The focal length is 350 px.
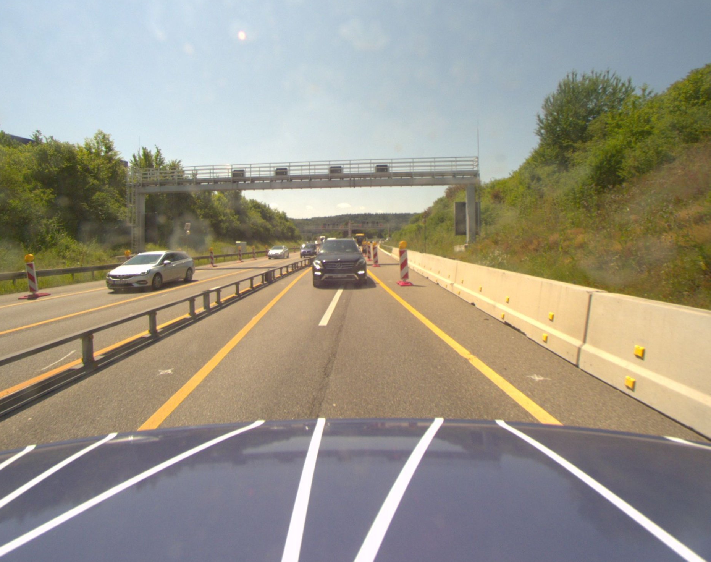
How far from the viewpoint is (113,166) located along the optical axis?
30525 mm

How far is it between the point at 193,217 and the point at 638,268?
4178 cm

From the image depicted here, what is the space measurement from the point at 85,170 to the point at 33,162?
3768 mm

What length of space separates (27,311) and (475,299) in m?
12.4

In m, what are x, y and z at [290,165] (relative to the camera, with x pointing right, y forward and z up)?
(-5.02, 24.88, 8.65)

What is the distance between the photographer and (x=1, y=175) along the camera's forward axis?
1915 cm

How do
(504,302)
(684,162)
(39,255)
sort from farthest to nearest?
(39,255), (684,162), (504,302)

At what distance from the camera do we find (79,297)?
11.9 meters

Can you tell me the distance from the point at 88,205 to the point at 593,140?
125 ft

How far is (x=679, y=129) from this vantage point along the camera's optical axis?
1619cm

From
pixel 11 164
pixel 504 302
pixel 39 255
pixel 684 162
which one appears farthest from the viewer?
pixel 11 164

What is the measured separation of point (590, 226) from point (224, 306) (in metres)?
13.3

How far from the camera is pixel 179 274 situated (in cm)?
1431

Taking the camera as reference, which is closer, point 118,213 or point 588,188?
point 588,188

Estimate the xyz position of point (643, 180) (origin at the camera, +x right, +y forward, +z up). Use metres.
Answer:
(11.47, 14.93, 4.13)

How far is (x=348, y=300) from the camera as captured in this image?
9.97 m

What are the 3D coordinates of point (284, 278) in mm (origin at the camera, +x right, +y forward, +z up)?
(-3567, 16668, 159)

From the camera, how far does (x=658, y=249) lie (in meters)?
10.2

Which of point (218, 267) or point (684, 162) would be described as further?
point (218, 267)

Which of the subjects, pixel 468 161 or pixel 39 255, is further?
pixel 468 161

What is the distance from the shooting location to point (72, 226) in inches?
948

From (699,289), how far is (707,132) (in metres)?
12.4

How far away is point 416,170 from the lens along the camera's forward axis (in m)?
25.7
